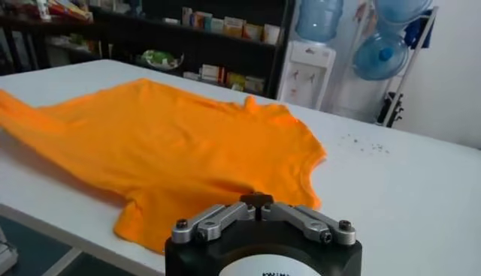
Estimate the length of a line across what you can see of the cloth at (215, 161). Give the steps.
Actual size ≈ 42.6 cm
Edge pixels: (67, 172), (325, 153)
Size in pixels = √((325 − 67)² + (172 − 153)²) = 259 px
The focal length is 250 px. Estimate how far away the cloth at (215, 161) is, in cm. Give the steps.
Depth = focal length × actual size ÷ size in pixels = 250 × 42.6 ÷ 259 = 41.1 cm
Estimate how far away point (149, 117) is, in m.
0.533
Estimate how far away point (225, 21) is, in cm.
180.6
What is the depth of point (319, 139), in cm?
56.4
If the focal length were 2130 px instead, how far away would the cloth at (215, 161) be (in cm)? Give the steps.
Depth = focal length × actual size ÷ size in pixels = 2130 × 42.6 ÷ 259 = 350.3 cm
